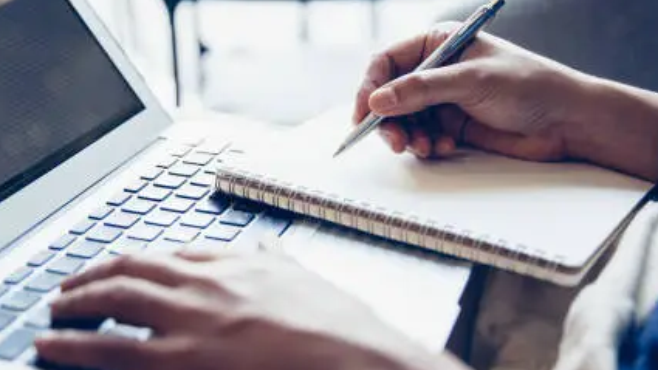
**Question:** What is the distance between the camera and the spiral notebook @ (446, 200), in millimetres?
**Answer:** 638 millimetres

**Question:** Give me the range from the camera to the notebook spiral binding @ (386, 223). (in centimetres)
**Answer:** 62.0 centimetres

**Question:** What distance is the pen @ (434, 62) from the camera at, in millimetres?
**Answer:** 725 millimetres

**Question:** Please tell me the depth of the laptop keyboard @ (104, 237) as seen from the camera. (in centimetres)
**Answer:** 63.6 centimetres

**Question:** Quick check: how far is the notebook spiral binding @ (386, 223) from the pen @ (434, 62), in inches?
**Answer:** 5.4 inches

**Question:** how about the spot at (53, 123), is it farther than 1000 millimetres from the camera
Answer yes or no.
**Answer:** no

